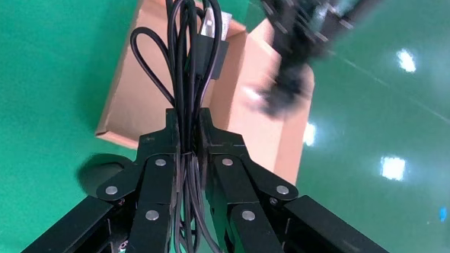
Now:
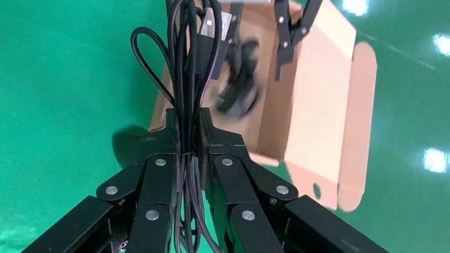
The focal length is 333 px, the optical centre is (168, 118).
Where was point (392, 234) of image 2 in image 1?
hidden
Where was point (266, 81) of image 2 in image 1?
[211, 93]
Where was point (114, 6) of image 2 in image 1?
[70, 15]
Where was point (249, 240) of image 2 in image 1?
on the gripper
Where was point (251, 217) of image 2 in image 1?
on the gripper
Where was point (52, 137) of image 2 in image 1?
[0, 135]
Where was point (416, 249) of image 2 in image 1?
hidden
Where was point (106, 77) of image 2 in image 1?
[57, 81]
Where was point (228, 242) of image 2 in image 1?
on the gripper
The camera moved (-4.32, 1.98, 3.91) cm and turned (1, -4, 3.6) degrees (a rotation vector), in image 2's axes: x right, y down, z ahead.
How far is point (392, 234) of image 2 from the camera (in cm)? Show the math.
In image 1: hidden, so can't triangulate
Estimated depth ≈ 60.2 cm
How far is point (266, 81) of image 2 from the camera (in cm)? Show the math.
In image 1: (211, 93)
Lens distortion: small
Without the rotation = (211, 93) rotated by (-1, 4, -3.6) degrees = (233, 95)
Shift in x = 233 - 266 = -33 px
Pixels from centre = 233 - 168 = 65 px
Depth = (focal length × move right - pixels from centre × move ahead) / shift = (333 × (-4.32) - 65 × 3.91) / (-33) = (-1438.56 - 254.15) / (-33) = -1692.71 / (-33) = 51.3 cm
